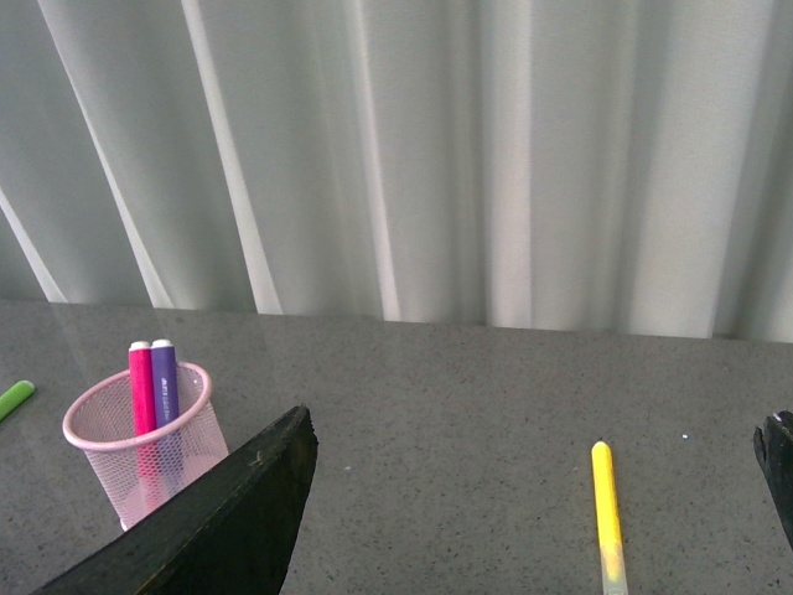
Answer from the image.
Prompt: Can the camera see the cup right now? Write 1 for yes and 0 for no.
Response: 1

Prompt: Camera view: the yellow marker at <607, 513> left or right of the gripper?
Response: Right

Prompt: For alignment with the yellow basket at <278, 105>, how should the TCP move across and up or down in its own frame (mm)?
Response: Not in frame

